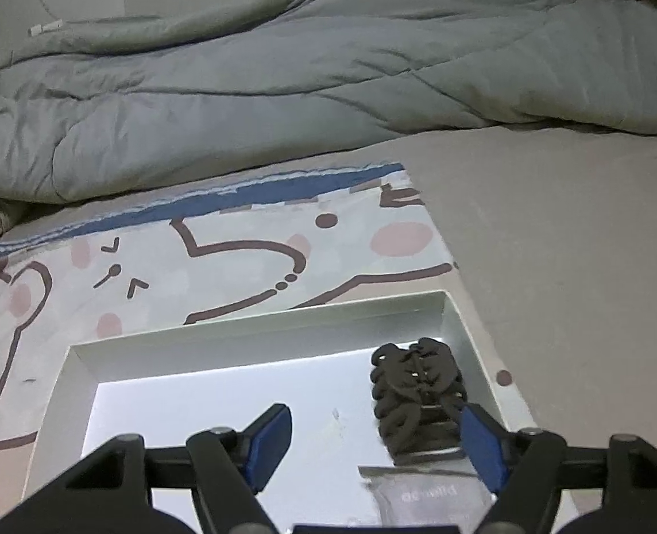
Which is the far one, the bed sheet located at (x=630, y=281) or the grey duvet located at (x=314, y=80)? the grey duvet
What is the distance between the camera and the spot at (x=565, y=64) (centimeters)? 62.9cm
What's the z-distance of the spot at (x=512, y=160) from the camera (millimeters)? 586mm
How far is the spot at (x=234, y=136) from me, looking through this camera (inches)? 24.3in
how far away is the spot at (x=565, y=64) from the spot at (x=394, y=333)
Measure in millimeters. 643mm
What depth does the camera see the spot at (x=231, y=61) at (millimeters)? 647mm
